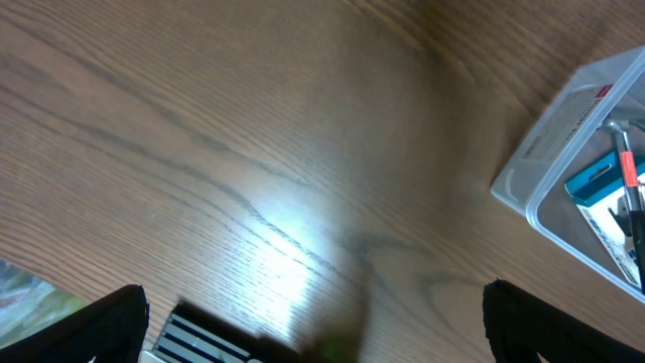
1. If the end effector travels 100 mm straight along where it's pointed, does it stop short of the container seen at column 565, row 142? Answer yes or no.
yes
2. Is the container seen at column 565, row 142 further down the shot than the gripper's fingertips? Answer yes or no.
No.
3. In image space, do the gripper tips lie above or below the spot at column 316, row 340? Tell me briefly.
In the image, the gripper tips are above the spot at column 316, row 340.
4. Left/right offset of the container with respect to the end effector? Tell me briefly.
Just about 200 mm right.
